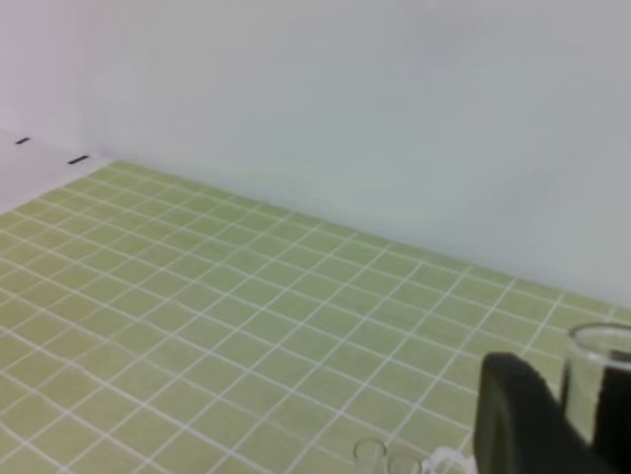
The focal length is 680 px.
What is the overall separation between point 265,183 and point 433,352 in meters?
0.348

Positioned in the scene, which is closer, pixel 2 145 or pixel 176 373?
pixel 176 373

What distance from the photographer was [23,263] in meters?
0.764

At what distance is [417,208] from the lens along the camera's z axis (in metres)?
0.747

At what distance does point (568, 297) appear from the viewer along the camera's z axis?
2.213ft

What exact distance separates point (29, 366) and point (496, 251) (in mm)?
468

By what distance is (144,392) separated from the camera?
22.53 inches

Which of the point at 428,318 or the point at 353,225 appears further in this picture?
the point at 353,225

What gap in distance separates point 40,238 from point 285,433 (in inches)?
17.33

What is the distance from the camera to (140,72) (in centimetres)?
89.5

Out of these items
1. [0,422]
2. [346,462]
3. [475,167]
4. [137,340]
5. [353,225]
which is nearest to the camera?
[346,462]

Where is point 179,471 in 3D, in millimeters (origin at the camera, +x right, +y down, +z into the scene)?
(-100, 172, 497)

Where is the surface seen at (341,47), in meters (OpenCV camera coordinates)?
(0.027, -0.193, 0.708)

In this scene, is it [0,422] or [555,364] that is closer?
[0,422]

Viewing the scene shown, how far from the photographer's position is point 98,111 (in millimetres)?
984

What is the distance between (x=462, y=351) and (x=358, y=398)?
11.1 cm

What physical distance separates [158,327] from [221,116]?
31.0cm

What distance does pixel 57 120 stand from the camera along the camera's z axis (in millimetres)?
1049

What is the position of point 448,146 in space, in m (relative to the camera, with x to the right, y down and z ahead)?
(0.133, -0.090, 0.692)

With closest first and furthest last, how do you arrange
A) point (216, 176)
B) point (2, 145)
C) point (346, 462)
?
point (346, 462) < point (216, 176) < point (2, 145)

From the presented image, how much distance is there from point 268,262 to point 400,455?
300 mm

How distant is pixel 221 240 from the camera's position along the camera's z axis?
2.589 ft

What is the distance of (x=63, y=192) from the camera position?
36.20 inches
